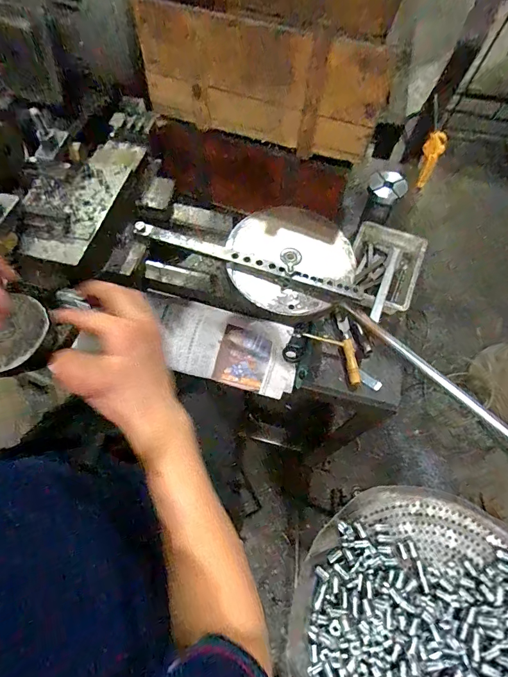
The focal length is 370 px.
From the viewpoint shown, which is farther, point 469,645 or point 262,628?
point 469,645

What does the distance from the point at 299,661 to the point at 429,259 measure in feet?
5.705

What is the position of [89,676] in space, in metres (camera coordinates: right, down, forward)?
(-0.110, 0.227, 0.246)

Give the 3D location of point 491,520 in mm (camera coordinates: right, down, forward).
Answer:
(359, 275, 555)

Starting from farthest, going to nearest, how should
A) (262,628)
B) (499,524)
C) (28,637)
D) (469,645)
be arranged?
(499,524), (469,645), (262,628), (28,637)

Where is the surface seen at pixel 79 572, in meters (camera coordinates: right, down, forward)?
(-0.133, 0.179, 0.280)

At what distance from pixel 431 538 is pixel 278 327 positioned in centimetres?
40.0

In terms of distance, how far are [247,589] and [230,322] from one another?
38.9 centimetres

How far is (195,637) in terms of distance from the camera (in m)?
0.264

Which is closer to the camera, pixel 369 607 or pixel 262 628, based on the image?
pixel 262 628

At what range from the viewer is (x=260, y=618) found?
0.283 metres

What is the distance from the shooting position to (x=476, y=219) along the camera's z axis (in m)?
1.860

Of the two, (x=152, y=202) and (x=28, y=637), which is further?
(x=152, y=202)

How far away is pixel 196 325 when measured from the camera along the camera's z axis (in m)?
0.609

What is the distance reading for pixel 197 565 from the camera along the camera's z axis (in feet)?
0.916

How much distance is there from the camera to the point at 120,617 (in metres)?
0.271

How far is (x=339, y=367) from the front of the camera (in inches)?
24.41

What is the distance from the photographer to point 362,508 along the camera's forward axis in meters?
0.568

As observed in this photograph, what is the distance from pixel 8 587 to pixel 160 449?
0.444ft

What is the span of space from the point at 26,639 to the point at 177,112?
26.90 inches

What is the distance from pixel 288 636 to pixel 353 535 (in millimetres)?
156

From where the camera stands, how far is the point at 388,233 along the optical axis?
28.26 inches

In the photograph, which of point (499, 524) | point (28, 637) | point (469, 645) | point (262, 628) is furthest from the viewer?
point (499, 524)
